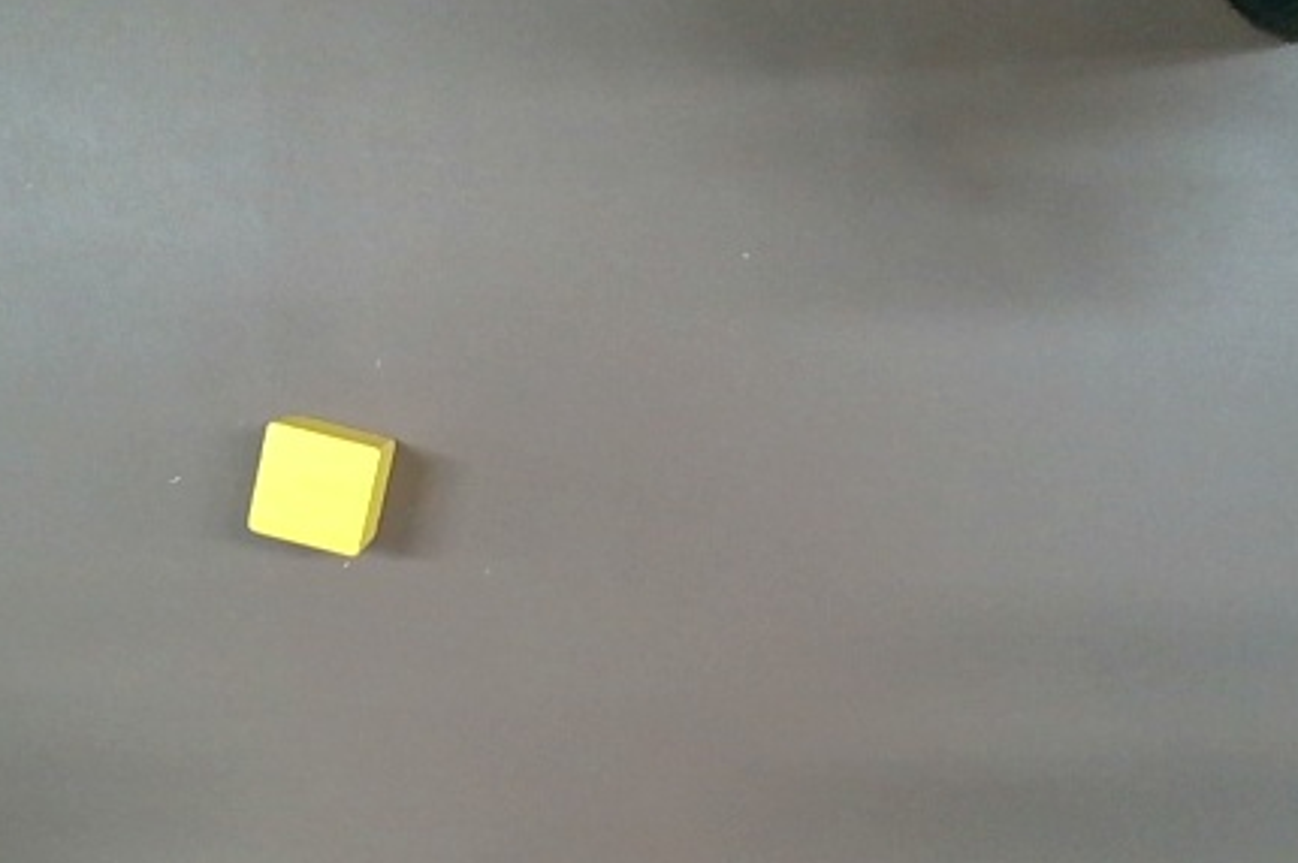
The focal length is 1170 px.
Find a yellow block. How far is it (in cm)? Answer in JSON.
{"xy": [321, 469], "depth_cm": 50.1}
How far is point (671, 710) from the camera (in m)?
0.571
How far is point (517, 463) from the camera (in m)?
0.548
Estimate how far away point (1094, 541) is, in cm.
54.6
